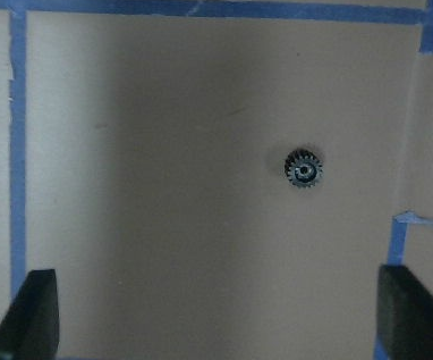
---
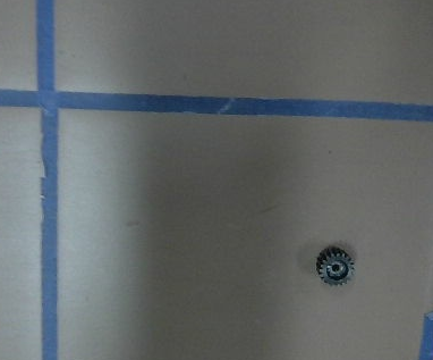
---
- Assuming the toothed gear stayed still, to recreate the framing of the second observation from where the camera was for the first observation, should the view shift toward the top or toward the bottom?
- toward the top
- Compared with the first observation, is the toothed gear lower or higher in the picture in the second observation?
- lower
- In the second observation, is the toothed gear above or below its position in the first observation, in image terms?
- below
